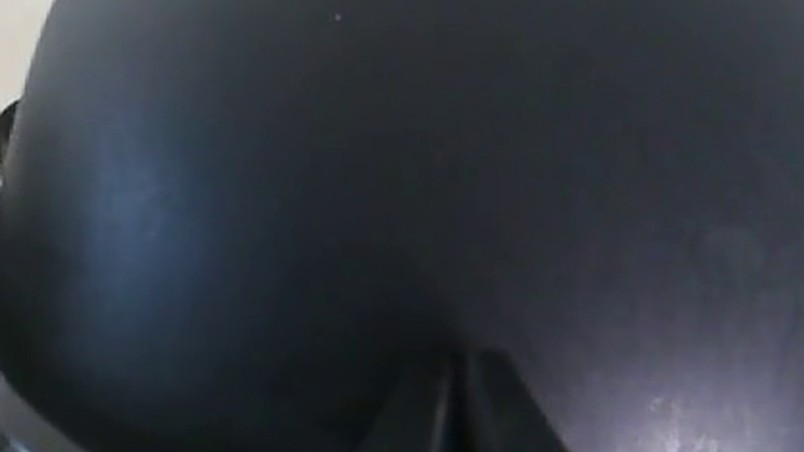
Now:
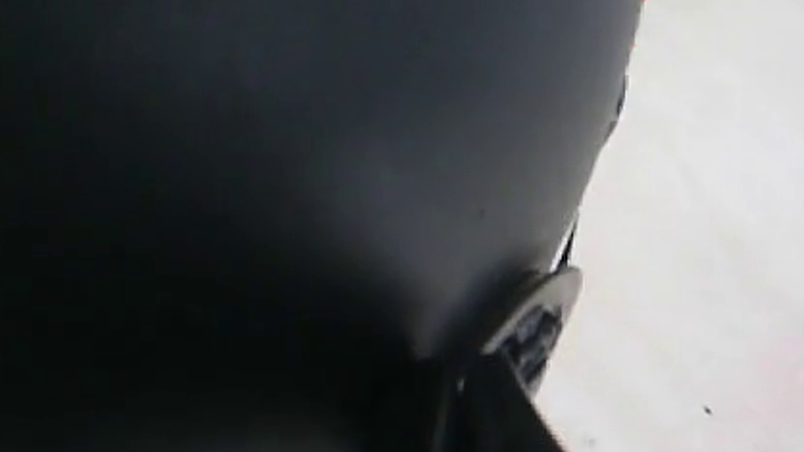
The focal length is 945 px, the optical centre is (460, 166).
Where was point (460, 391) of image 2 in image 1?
on the gripper
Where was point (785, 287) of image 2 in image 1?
out of view
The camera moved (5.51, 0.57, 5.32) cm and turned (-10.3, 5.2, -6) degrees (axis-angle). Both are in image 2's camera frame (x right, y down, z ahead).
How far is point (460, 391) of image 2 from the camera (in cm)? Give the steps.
Match in image 1: it moves with the camera, so can't triangulate
Estimated depth ≈ 10.5 cm
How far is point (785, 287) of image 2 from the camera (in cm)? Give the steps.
Match in image 1: out of view, so can't triangulate
Estimated depth ≈ 44.3 cm
